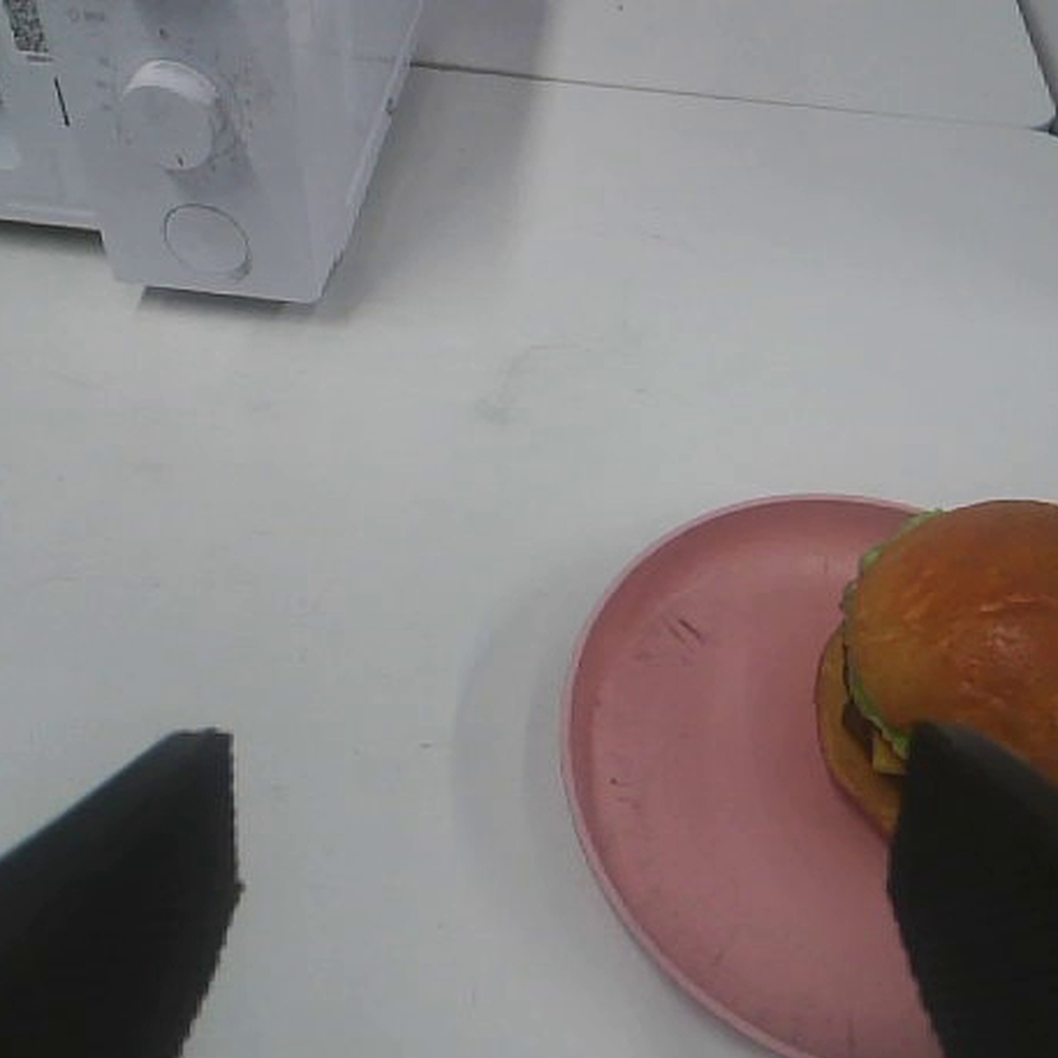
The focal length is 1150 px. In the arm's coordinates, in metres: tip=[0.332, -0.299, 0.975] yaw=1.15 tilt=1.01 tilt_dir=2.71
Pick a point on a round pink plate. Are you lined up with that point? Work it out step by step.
Round pink plate: pixel (707, 785)
Where the gripper would land if lowered straight down: below the picture
Offset right in the picture: about 0.058 m
Offset up in the picture: about 0.113 m
Picture right, in the arm's axes = (cos(yaw), sin(yaw)) = (cos(1.15), sin(1.15)) = (0.408, 0.913)
Picture up, in the arm's axes = (-sin(yaw), cos(yaw)) = (-0.913, 0.408)
Move = offset right * picture right + offset up * picture up = 0.058 * (0.408, 0.913) + 0.113 * (-0.913, 0.408) = (-0.080, 0.099) m
Goal = tip + move = (0.332, -0.299) + (-0.080, 0.099) = (0.252, -0.200) m
Distance to move = sqrt((-0.080)^2 + 0.099^2) = 0.127 m
Lined up (within 0.02 m)? 0.127 >= 0.02, so no
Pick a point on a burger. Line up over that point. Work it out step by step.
Burger: pixel (1031, 649)
Where the gripper would land if lowered straight down: below the picture
Offset right in the picture: about 0.137 m
Offset up in the picture: about 0.115 m
Picture right, in the arm's axes = (cos(yaw), sin(yaw)) = (cos(1.15), sin(1.15)) = (0.408, 0.913)
Picture up, in the arm's axes = (-sin(yaw), cos(yaw)) = (-0.913, 0.408)
Move = offset right * picture right + offset up * picture up = 0.137 * (0.408, 0.913) + 0.115 * (-0.913, 0.408) = (-0.049, 0.172) m
Goal = tip + move = (0.332, -0.299) + (-0.049, 0.172) = (0.283, -0.127) m
Distance to move = sqrt((-0.049)^2 + 0.172^2) = 0.179 m
Lined up before the move (within 0.02 m)? 0.179 >= 0.02, so no
